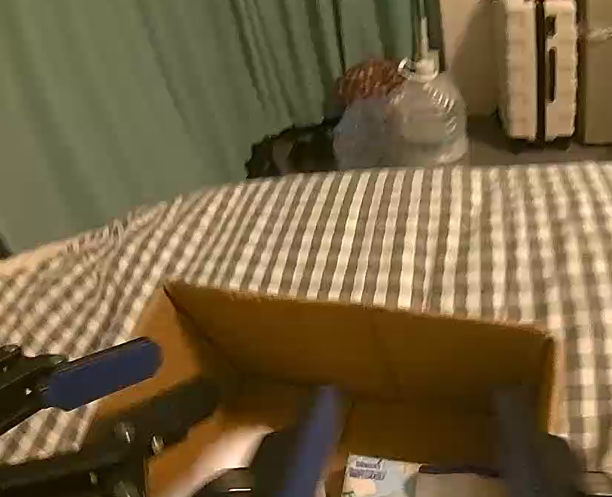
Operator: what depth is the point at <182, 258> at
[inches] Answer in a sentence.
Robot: The camera sees the point at <182, 258> at a depth of 17.2 in.
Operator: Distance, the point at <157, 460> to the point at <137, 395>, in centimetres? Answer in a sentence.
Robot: Between the point at <157, 460> and the point at <137, 395>, the distance is 4.6 cm.
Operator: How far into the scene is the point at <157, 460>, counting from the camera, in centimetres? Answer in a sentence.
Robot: The estimated depth of the point at <157, 460> from the camera is 25.1 cm.
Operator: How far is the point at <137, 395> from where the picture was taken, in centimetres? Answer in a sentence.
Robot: The point at <137, 395> sits 24.2 cm from the camera.
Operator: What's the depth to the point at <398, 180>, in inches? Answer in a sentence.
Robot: Seen from the camera, the point at <398, 180> lies at a depth of 17.0 in.
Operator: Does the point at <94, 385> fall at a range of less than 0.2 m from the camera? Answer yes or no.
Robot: Yes.
